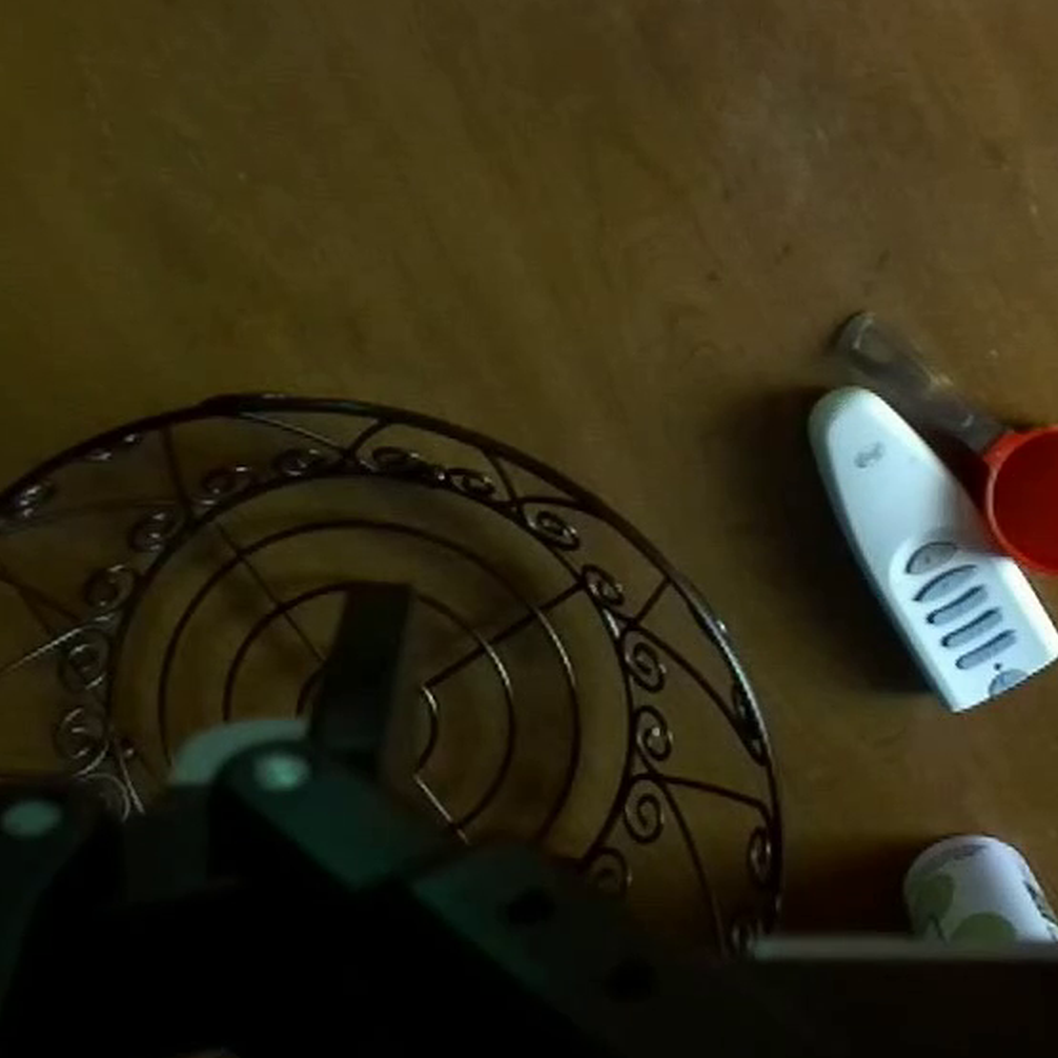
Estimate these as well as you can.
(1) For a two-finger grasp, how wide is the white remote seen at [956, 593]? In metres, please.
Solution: Best guess: 0.044 m.
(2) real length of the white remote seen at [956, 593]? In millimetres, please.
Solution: I'd put the white remote seen at [956, 593] at 132 mm.
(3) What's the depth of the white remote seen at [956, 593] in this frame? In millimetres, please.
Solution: I'd estimate 510 mm.
